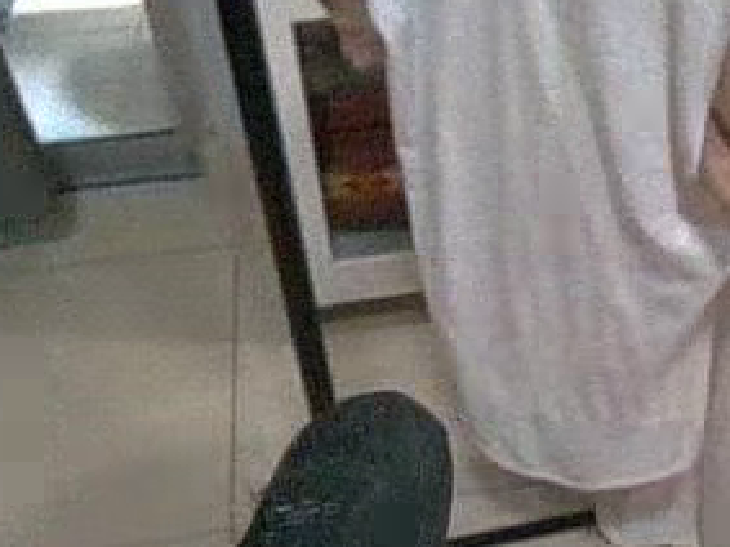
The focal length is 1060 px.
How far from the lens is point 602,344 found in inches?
28.60

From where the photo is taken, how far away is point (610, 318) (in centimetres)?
70.9

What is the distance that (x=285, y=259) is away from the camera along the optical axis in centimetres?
70.2

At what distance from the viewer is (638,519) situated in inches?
38.37

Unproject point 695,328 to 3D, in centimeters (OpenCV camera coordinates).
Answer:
(22.6, 3.7, 69.3)

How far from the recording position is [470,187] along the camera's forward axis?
28.81 inches

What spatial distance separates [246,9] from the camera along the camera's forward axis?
0.612 metres

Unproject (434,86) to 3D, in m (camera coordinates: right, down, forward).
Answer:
(0.048, -0.121, 0.702)

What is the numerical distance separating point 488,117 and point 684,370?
22.6 centimetres

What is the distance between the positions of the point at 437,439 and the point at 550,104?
1.938ft

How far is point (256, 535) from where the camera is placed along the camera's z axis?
2.97 inches

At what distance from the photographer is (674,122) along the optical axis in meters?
0.604

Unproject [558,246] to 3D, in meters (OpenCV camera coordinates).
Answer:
(0.133, -0.018, 0.714)

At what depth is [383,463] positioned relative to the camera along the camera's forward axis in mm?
83
